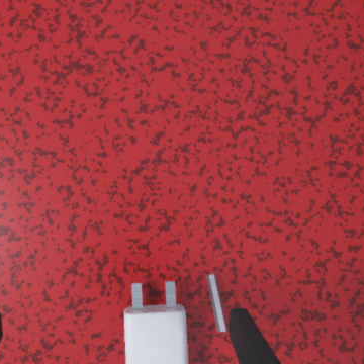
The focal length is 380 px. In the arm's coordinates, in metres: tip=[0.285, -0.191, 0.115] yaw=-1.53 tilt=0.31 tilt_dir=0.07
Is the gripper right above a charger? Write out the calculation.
Charger: at (156, 330)
Going straight down, the gripper lands at: (127, 281)
Gap right in the picture ~ 0.019 m
Gap up in the picture ~ -0.026 m
Picture right, in the arm's axes = (cos(yaw), sin(yaw)) = (cos(-1.53), sin(-1.53)) = (0.041, -0.999)
Picture up, in the arm's axes = (-sin(yaw), cos(yaw)) = (0.999, 0.041)
Move = gap right * picture right + gap up * picture up = 0.019 * (0.041, -0.999) + (-0.026) * (0.999, 0.041) = (-0.025, -0.020) m
Target = tip + move = (0.285, -0.191) + (-0.025, -0.020) = (0.260, -0.211) m
Length of the move = sqrt((-0.025)**2 + (-0.020)**2) = 0.032 m
Lined up (within 0.02 m)? 0.032 >= 0.02, so no
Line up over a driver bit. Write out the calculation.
Driver bit: at (216, 302)
Going straight down, the gripper lands at: (127, 281)
Gap right in the picture ~ 0.060 m
Gap up in the picture ~ -0.012 m
Picture right, in the arm's axes = (cos(yaw), sin(yaw)) = (cos(-1.53), sin(-1.53)) = (0.041, -0.999)
Picture up, in the arm's axes = (-sin(yaw), cos(yaw)) = (0.999, 0.041)
Move = gap right * picture right + gap up * picture up = 0.060 * (0.041, -0.999) + (-0.012) * (0.999, 0.041) = (-0.010, -0.060) m
Target = tip + move = (0.285, -0.191) + (-0.010, -0.060) = (0.275, -0.251) m
Length of the move = sqrt((-0.010)**2 + (-0.060)**2) = 0.061 m
Lined up before the move (within 0.02 m)? 0.061 >= 0.02, so no
